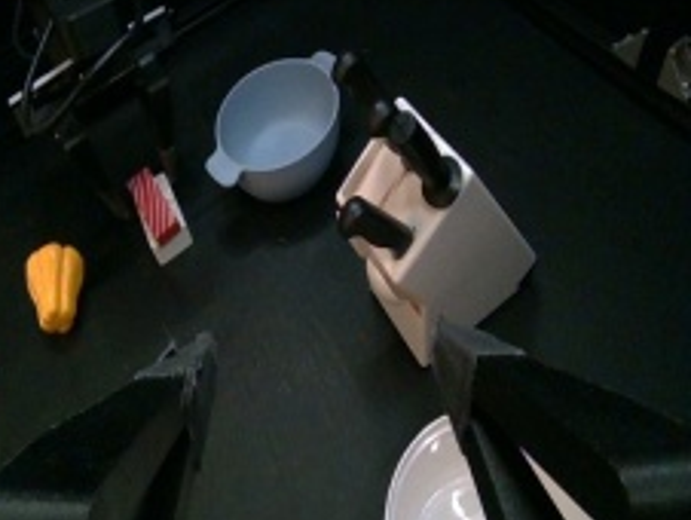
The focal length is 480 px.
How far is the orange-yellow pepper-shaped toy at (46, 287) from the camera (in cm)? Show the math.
Physical size ≈ 4.3 cm
Edge pixels: (29, 287), (77, 287)
Size in the image = 77 - 29 = 48 px
Depth = focal length * physical size / size in the image = 480 * 4.3 / 48 = 43.0 cm
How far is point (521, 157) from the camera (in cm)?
42.3
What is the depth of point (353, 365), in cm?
36.7
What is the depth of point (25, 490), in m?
0.074
